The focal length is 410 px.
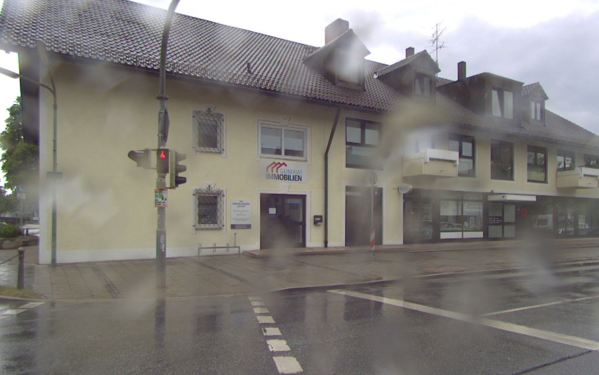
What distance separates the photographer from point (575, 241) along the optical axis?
24.9 meters

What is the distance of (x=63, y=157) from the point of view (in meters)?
12.5

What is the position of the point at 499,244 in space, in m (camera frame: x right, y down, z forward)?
(10.26, 2.82, 21.54)

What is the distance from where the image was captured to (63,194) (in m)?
12.4

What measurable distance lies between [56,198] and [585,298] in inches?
543

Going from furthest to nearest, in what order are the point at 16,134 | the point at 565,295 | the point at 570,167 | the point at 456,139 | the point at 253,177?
the point at 16,134
the point at 570,167
the point at 456,139
the point at 253,177
the point at 565,295

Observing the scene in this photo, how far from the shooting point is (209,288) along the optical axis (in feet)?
48.8

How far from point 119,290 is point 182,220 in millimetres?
3046

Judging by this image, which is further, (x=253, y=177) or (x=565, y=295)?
(x=253, y=177)

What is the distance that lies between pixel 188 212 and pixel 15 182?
14010 mm

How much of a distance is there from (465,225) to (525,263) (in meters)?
8.38

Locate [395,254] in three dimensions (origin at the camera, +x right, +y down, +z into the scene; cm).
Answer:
(332, 223, 1424)

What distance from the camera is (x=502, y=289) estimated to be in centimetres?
931

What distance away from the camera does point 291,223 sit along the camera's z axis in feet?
60.6

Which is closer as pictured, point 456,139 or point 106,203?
point 106,203

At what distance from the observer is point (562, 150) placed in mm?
28782

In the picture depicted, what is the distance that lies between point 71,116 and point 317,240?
10142 mm

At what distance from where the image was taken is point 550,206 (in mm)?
27242

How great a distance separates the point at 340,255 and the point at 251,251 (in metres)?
3.21

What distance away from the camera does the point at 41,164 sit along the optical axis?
12.2 m

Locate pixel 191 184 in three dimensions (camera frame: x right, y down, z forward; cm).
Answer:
(-391, -11, 1463)

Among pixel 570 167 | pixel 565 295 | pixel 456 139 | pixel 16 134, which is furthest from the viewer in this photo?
pixel 16 134

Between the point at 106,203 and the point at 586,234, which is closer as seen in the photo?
the point at 106,203
